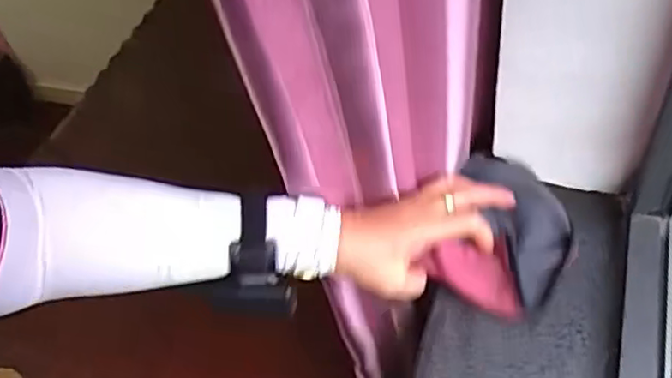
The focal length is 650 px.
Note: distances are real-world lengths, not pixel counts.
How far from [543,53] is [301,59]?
23.5 cm

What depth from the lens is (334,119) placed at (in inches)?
17.29

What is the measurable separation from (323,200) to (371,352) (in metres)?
0.189

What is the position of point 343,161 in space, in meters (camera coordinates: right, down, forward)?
(0.005, -0.020, 0.478)

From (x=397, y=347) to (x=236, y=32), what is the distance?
0.401 m

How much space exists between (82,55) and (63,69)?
0.369 feet

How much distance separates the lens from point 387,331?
645 millimetres

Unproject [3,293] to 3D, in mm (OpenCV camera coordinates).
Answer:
(-227, 71, 448)

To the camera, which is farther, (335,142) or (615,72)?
(615,72)

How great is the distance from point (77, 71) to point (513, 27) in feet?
6.107

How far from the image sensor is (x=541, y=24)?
50.0 cm

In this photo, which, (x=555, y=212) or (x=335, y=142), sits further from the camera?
(x=555, y=212)

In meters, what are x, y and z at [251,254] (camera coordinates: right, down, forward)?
(-0.065, 0.050, 0.500)

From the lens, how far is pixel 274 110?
0.415 m

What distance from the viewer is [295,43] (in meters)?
0.367

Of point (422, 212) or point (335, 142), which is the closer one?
point (335, 142)

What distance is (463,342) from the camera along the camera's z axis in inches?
19.87

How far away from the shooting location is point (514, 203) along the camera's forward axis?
546mm

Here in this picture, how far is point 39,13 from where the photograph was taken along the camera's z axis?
6.347ft

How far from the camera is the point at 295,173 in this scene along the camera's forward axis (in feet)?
1.583
